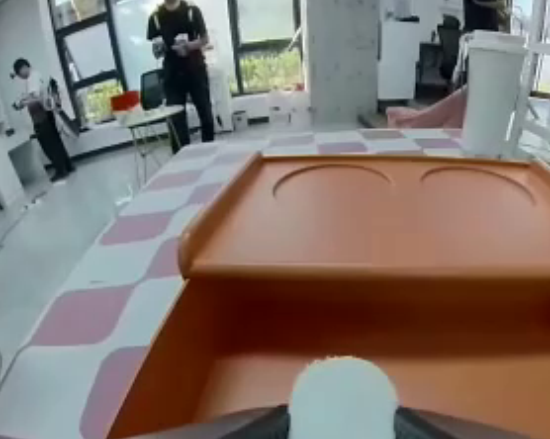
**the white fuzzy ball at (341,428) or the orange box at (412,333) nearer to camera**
the white fuzzy ball

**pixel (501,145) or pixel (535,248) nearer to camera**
pixel (535,248)

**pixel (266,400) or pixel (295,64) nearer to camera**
pixel (266,400)

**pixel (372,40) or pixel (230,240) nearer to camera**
pixel (230,240)

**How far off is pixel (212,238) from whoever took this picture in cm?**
16.4 centimetres

